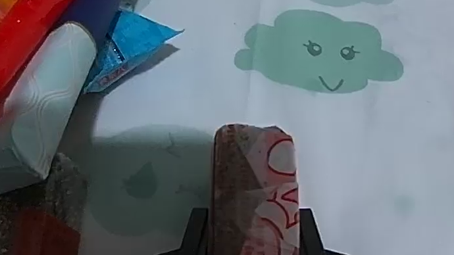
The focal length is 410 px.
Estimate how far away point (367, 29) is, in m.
0.171
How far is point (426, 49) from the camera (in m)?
0.164
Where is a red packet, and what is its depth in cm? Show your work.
Position in the image: (255, 232)
Edge pixels: (210, 221), (298, 221)
Span in the image = 298 - 210 = 88 px
Real span ~ 2.3 cm
Depth = focal length * real span / span in the image = 410 * 2.3 / 88 = 10.7 cm
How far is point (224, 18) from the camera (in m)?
0.177
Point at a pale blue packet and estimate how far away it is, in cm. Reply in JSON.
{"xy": [134, 37], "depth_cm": 14.6}
